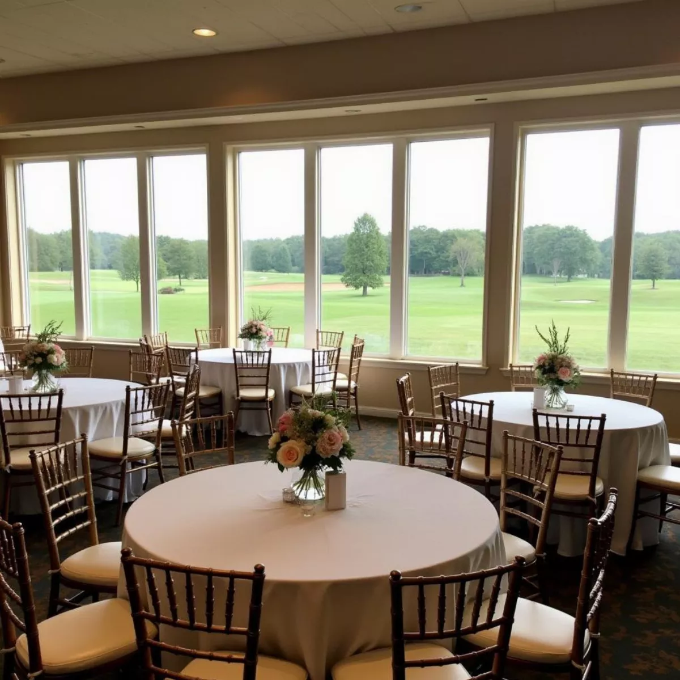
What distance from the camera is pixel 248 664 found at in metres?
1.84

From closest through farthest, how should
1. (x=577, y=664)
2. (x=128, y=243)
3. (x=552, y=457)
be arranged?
(x=577, y=664), (x=552, y=457), (x=128, y=243)

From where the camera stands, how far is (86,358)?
8.89 m

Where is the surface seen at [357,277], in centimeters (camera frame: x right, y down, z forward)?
(23, -78, 805)

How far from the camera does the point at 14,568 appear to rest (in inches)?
84.4

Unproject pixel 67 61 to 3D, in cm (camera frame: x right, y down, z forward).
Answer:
(-334, -341, 782)

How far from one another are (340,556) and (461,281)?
560 cm

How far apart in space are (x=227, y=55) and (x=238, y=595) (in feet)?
22.1

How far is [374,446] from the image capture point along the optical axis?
21.2 ft

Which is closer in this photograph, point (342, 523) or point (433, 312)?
point (342, 523)

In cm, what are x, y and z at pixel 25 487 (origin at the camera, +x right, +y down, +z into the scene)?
(-229, 107, 464)

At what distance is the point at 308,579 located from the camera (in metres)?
2.10

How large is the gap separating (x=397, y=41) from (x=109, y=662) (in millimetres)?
6215

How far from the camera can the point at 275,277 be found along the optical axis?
8508 millimetres

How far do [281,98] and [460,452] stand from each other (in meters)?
5.20

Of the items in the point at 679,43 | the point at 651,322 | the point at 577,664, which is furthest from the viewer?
the point at 651,322

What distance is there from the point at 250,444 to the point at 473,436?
2.78m

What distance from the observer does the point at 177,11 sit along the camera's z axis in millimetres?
6039

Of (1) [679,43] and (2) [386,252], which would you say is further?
(2) [386,252]

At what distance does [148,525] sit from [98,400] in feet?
8.21

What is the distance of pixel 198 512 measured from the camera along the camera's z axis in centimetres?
269

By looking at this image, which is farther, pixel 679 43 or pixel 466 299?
pixel 466 299

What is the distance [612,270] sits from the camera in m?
6.70
